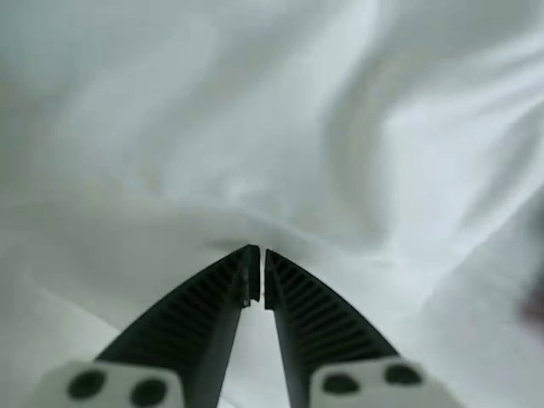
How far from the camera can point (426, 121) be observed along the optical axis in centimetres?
11.7

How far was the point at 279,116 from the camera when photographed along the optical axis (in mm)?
118

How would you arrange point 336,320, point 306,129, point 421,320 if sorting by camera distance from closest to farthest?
point 336,320 < point 306,129 < point 421,320

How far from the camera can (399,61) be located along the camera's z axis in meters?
0.111

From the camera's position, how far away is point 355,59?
111 mm

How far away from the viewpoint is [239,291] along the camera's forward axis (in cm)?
11.5

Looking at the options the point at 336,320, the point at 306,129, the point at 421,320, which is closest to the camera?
the point at 336,320

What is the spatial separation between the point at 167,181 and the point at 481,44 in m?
0.103

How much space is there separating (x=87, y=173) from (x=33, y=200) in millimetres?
22

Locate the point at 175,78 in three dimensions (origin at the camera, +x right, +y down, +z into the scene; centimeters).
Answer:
(-3.1, -3.8, 11.5)

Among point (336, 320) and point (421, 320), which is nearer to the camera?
point (336, 320)

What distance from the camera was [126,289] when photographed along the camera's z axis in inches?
5.69

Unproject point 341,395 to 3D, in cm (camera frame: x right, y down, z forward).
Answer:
(1.1, 3.5, 7.0)

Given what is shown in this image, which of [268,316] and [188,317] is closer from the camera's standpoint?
[188,317]

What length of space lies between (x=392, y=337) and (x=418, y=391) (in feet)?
0.271

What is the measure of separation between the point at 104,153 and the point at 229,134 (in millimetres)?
41

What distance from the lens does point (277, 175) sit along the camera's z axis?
0.413ft

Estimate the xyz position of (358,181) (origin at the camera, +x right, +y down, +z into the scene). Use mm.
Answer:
(26, -7, 125)

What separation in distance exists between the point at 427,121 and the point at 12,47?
12.6cm

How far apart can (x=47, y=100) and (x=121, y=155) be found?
1.04 inches

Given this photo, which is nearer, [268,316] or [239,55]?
[239,55]

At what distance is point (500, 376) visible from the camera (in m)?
0.156

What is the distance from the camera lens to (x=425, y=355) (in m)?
0.153
